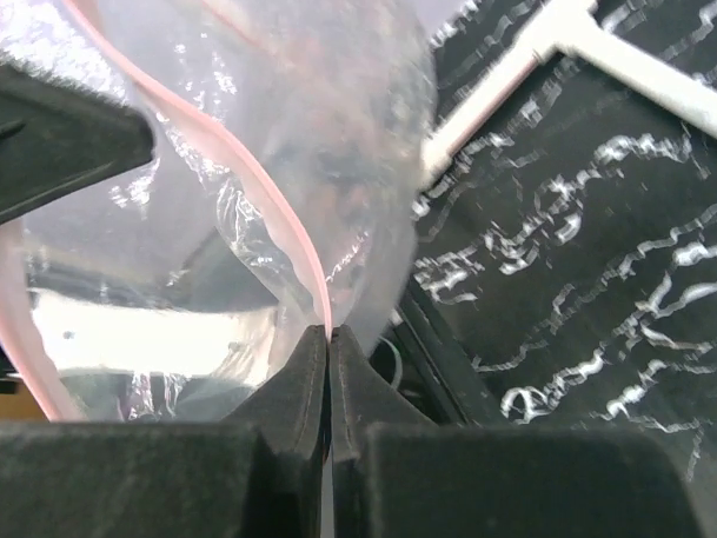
**Question:** Given the point at (46, 167) and the point at (336, 386), return the one closer to the camera.
**Answer:** point at (336, 386)

**Question:** Given the point at (701, 496) and the point at (545, 165), return the one closer to the camera.
**Answer:** point at (701, 496)

**Question:** Given the point at (138, 509) and the point at (466, 205), return the one closer to the camera.
**Answer:** point at (138, 509)

